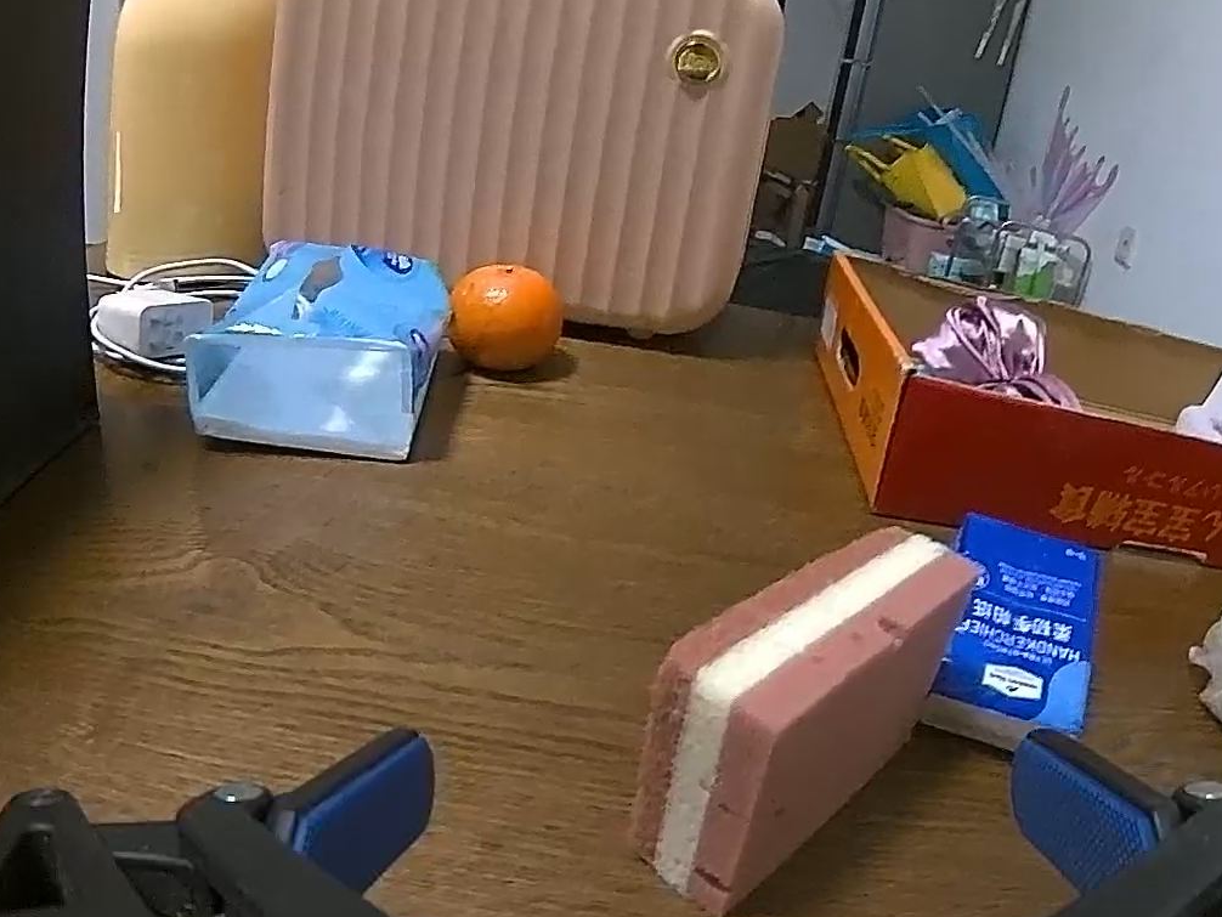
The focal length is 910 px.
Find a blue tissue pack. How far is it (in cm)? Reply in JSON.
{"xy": [1029, 628], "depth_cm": 28.7}
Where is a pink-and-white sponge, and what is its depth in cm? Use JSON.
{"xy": [792, 725], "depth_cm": 18.5}
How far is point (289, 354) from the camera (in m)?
0.344
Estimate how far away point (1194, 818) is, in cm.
8.7
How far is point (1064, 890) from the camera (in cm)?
23.8
